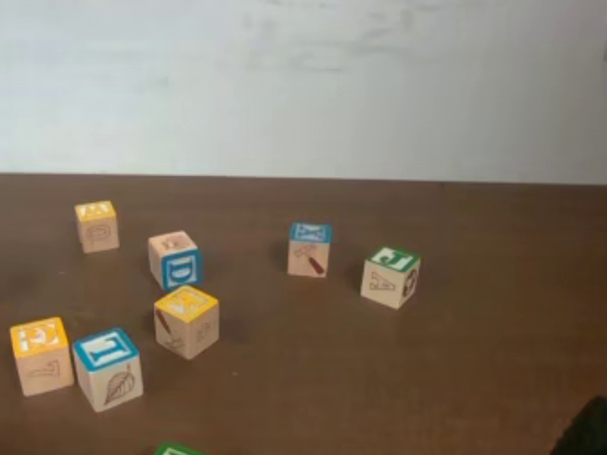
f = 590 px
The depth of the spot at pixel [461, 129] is 62.0 centimetres.
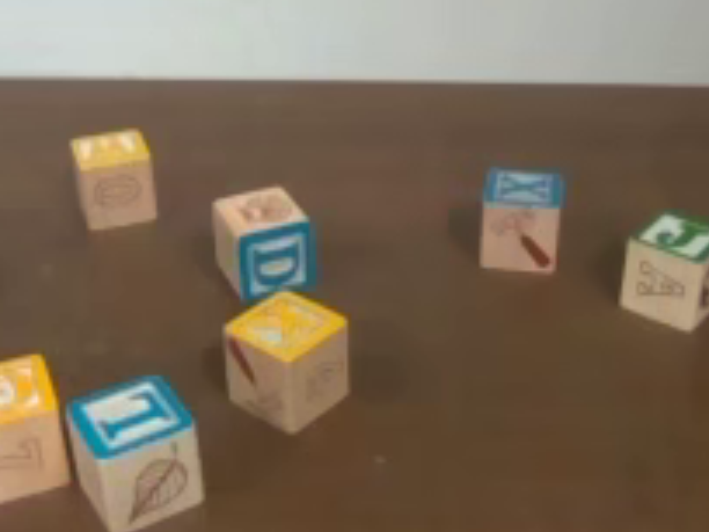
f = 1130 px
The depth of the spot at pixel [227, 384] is 39.9 centimetres.
